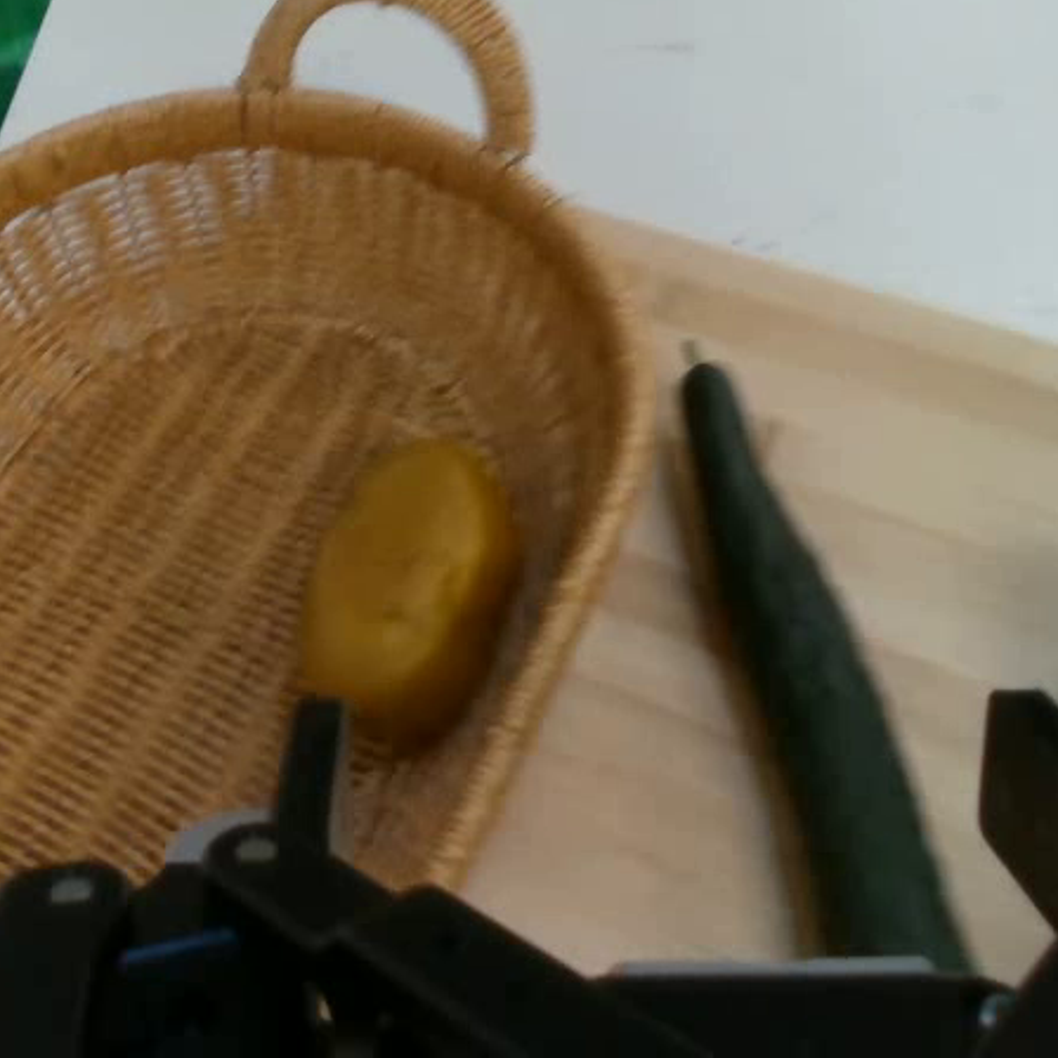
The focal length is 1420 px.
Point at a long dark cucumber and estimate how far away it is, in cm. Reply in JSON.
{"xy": [882, 905], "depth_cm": 36.5}
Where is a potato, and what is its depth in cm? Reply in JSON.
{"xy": [416, 572], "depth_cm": 39.7}
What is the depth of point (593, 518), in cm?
39.1
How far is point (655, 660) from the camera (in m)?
0.449
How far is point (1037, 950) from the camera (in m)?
0.389
